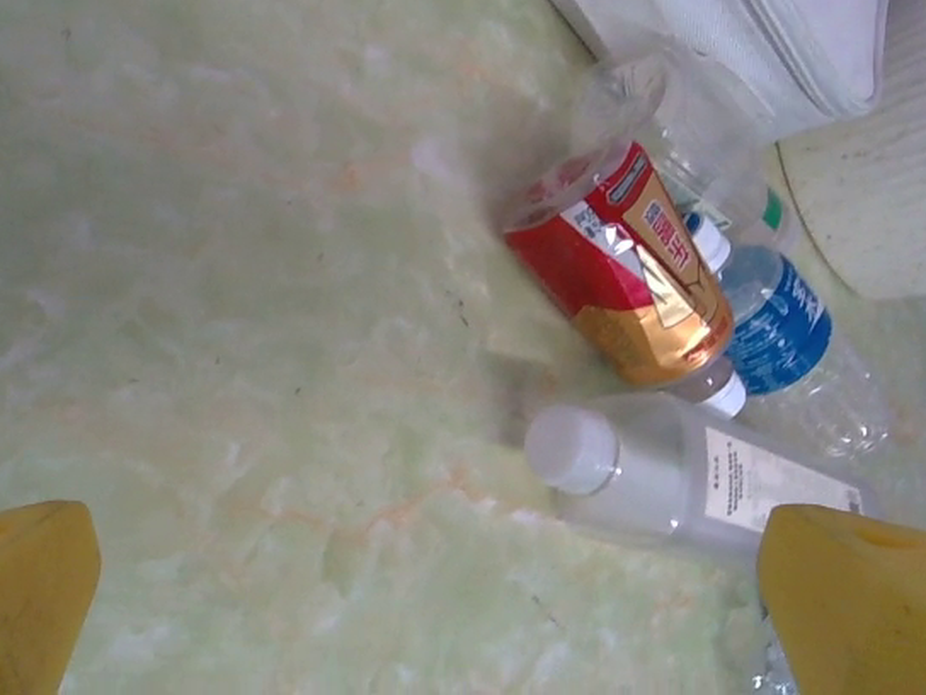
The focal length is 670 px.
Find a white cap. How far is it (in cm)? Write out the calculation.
Location: (572, 443)
Endpoints: (527, 436), (615, 462)
Apparent size = √((615 - 527)² + (462 - 436)²) = 92 px
Real size ≈ 3.2 cm
Distance from the camera = focal length · real size / apparent size = 670 · 3.2 / 92 = 23.3 cm
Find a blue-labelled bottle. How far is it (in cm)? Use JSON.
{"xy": [802, 372], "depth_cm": 31.5}
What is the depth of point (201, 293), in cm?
20.7
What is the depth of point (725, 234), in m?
0.33
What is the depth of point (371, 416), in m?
0.23
